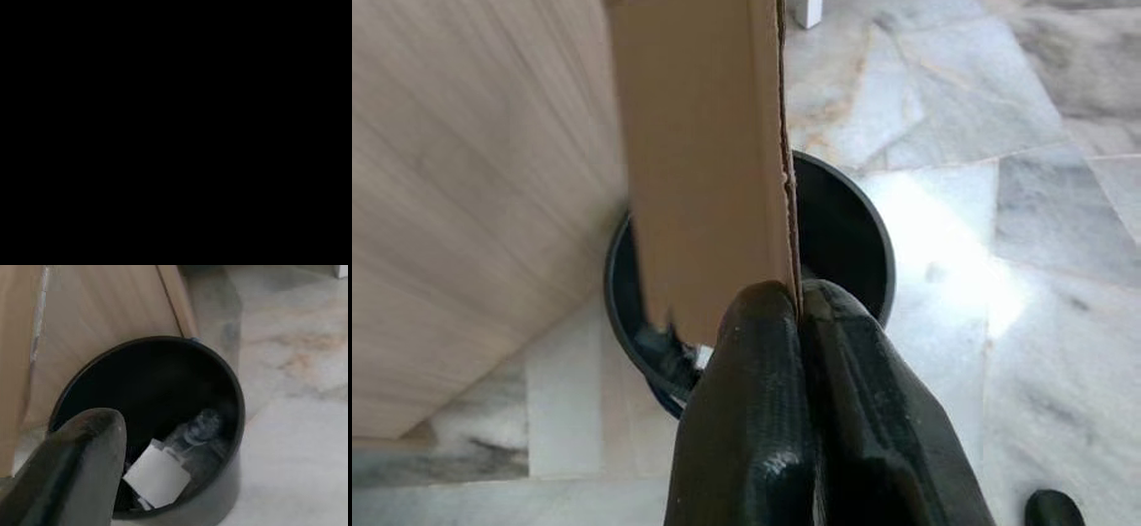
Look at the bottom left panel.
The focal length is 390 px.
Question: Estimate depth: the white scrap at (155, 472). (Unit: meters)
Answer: 0.712 m

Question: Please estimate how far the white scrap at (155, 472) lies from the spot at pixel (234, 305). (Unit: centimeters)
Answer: 47.4 cm

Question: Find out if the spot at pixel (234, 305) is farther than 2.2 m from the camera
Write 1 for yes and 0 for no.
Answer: 0

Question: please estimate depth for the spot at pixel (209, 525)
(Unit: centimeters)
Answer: 68.1 cm

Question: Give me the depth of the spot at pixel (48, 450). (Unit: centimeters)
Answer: 7.4 cm

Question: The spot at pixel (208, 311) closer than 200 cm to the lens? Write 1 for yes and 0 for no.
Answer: 1

